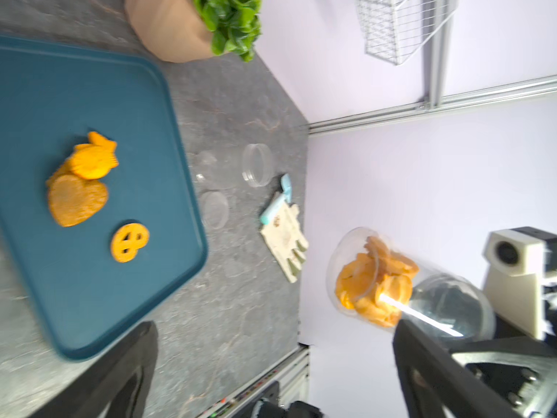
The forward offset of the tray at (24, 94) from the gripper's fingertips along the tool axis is 185mm.
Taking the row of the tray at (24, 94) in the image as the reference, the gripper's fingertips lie below it.
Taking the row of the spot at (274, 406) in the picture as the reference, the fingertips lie above it.
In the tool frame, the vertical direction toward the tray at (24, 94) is up.
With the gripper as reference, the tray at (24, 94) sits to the left.
